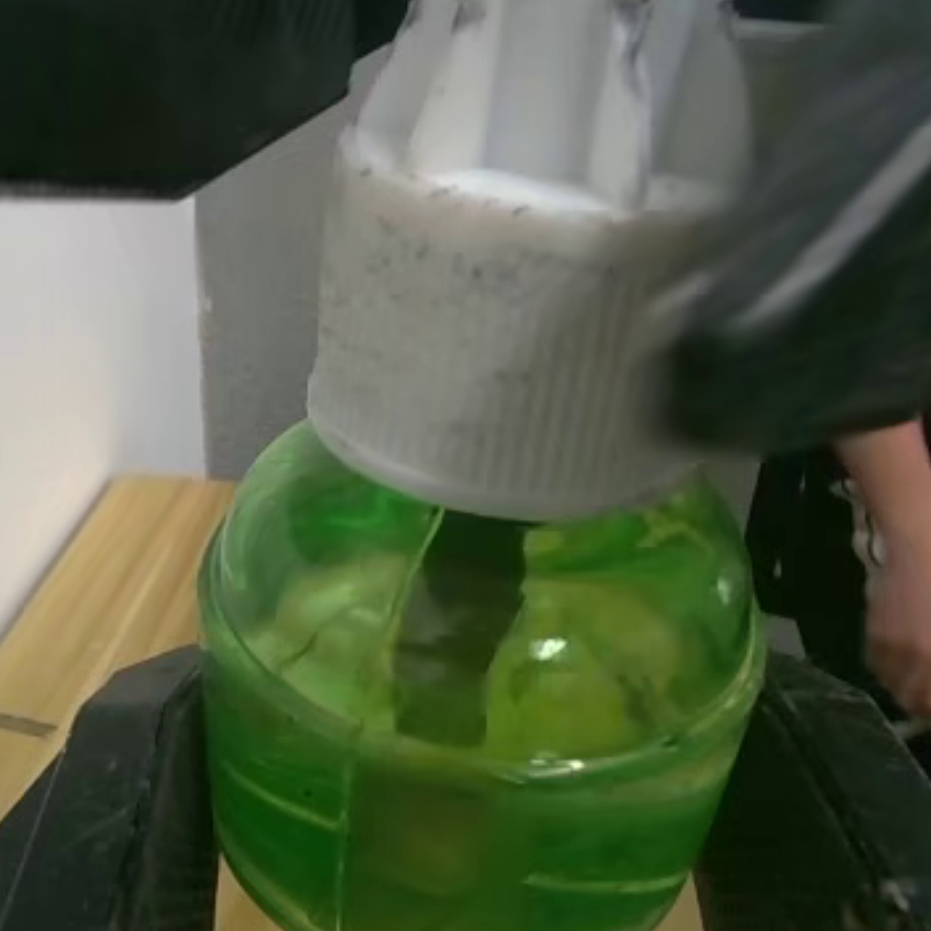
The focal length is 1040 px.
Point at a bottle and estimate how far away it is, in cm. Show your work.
Location: (479, 866)
Opposite edges: (206, 688), (733, 752)
Apparent span = √((733 − 206)² + (752 − 688)²) = 531 px
Actual span ≈ 3.7 cm
Depth = focal length × actual span ÷ apparent span = 1040 × 3.7 ÷ 531 = 7.2 cm
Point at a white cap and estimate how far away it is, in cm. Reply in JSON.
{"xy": [485, 298], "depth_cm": 5.3}
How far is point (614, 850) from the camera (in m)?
0.07
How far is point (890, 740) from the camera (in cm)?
7.2
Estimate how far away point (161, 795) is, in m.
0.07
